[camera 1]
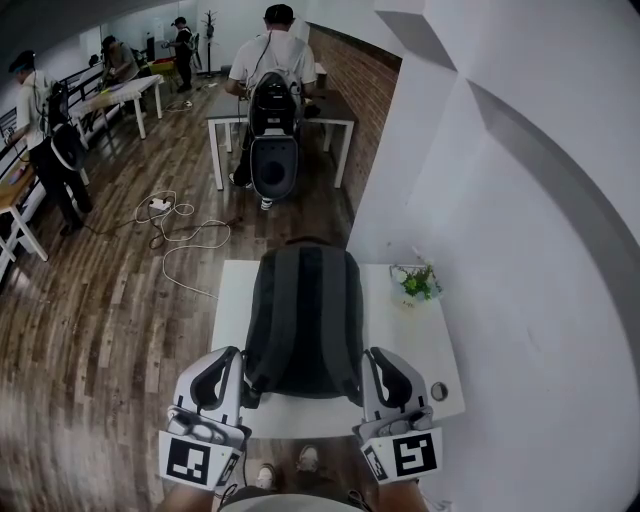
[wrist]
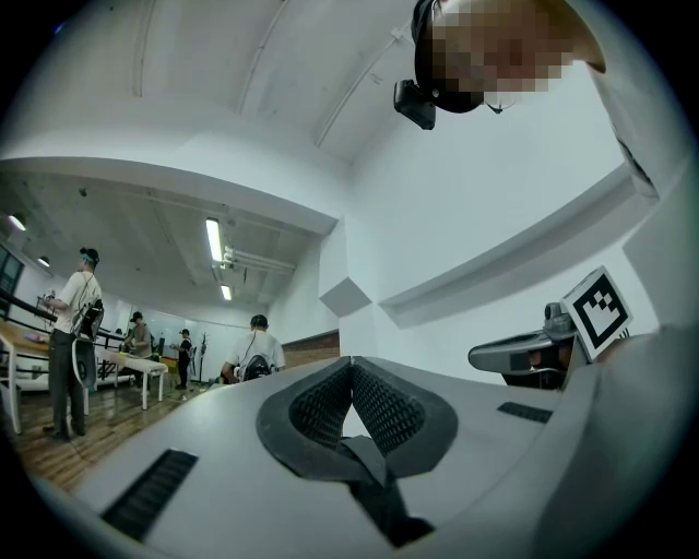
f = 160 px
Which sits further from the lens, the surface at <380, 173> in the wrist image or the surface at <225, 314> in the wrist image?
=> The surface at <225, 314> in the wrist image.
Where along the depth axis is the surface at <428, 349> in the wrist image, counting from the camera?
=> 0.76 metres.
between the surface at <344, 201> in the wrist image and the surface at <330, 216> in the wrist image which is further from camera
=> The surface at <344, 201> in the wrist image.
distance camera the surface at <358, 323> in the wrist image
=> 1.02 metres.
